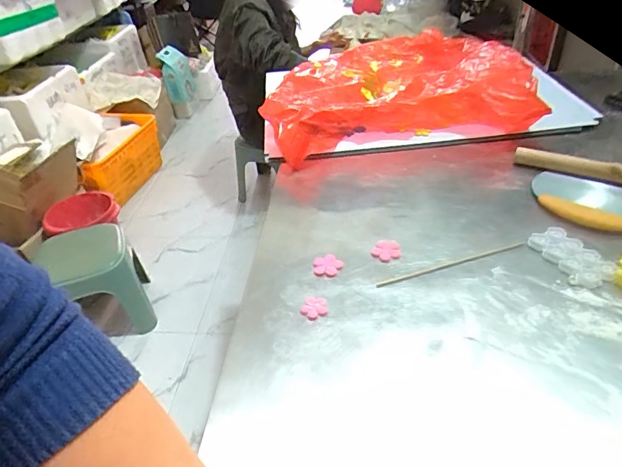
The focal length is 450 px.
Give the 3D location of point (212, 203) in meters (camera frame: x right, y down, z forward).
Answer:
(-0.493, -0.152, 2.256)

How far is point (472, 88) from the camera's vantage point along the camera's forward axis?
76.7cm

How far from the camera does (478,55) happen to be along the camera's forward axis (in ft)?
2.688

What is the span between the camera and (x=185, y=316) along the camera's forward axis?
1593mm

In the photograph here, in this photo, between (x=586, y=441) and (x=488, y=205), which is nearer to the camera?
(x=586, y=441)

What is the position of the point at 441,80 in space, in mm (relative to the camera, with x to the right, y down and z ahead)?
(239, -281, 827)

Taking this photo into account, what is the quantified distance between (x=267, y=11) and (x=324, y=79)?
2.692ft

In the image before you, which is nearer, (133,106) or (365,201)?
(365,201)

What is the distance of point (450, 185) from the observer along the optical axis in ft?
2.193

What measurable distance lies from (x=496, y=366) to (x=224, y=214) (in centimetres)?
178.2

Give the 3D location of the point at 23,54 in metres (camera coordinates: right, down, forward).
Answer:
(-1.222, -0.762, 1.915)

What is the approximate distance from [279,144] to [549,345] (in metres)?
0.485

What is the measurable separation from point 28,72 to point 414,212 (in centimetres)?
230.3

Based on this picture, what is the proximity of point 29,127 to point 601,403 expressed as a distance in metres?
2.261

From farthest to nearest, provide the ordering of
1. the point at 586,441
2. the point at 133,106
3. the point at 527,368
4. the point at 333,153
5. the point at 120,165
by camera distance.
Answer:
the point at 133,106 > the point at 120,165 > the point at 333,153 > the point at 527,368 > the point at 586,441

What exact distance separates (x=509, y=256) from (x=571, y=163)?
246 millimetres

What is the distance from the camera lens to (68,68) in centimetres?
235.1

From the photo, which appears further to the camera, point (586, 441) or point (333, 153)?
point (333, 153)

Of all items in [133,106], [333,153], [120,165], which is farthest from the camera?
[133,106]

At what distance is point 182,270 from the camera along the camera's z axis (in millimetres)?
1808

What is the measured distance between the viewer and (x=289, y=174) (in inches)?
28.47

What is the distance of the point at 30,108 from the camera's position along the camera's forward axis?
82.13 inches

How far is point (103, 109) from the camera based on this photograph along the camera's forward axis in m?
2.436
